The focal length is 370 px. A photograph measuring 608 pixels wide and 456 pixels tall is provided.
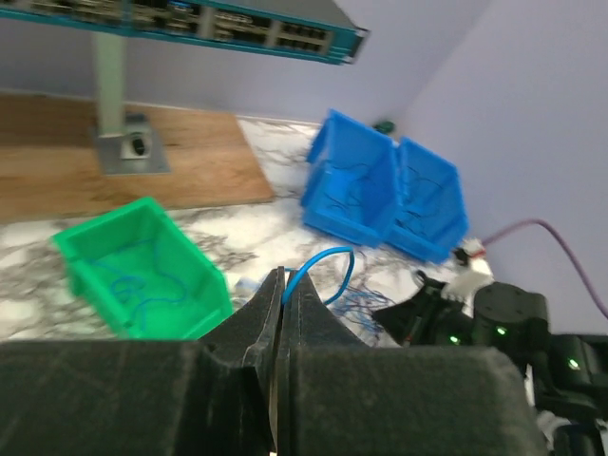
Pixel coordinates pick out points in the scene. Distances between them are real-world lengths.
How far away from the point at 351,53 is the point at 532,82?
553 millimetres

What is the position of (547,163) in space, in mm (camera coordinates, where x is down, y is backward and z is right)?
(-141, -757, 496)

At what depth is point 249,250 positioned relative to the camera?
57.8 centimetres

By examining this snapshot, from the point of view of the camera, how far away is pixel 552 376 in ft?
1.224

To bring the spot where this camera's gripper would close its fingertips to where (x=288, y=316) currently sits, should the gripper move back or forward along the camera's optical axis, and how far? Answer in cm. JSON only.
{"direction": "back", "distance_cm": 5.4}

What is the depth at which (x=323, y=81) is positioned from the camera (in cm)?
80.9

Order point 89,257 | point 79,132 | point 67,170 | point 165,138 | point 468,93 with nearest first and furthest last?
point 89,257 < point 67,170 < point 79,132 < point 165,138 < point 468,93

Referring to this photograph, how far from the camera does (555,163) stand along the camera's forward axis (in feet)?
2.447

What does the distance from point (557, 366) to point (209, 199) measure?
1.632 ft

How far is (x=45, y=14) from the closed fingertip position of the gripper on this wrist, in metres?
0.286

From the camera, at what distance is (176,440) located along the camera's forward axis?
0.029 metres

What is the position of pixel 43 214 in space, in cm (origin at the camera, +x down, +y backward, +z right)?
(-2.3, -45.3, -32.4)

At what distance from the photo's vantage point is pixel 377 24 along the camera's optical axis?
0.746 meters

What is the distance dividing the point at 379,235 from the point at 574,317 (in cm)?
45.4

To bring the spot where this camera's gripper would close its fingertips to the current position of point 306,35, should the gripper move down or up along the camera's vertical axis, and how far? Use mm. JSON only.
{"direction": "up", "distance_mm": 221}

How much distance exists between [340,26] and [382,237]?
36.3 centimetres

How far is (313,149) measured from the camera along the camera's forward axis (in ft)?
2.489

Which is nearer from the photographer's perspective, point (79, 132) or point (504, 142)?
point (79, 132)

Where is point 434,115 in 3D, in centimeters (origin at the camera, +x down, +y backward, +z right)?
(-30.3, -95.7, 33.1)

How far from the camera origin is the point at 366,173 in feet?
2.641

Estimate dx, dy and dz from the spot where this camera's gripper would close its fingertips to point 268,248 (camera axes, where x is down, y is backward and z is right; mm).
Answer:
(7, -449, -55)

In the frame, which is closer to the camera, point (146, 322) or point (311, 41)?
point (311, 41)

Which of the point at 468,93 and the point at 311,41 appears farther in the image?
the point at 468,93

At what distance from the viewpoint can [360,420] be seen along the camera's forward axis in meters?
0.030

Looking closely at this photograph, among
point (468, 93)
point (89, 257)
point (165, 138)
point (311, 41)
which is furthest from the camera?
point (468, 93)

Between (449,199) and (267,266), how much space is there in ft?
1.442
